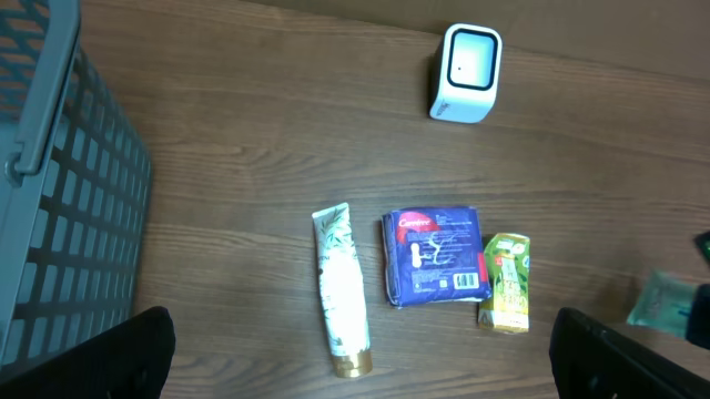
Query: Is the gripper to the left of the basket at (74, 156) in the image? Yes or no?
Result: no
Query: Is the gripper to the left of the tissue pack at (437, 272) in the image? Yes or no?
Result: yes
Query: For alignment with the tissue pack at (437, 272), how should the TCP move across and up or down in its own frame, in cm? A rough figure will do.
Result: Move 10 centimeters right and 21 centimeters down.
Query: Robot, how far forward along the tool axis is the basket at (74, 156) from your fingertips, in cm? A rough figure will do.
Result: Estimated 20 centimeters.
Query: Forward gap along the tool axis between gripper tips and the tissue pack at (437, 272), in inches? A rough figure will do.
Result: 12 inches.
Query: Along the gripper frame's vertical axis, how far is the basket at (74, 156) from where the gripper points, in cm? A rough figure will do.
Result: The gripper should go 2 centimeters down.
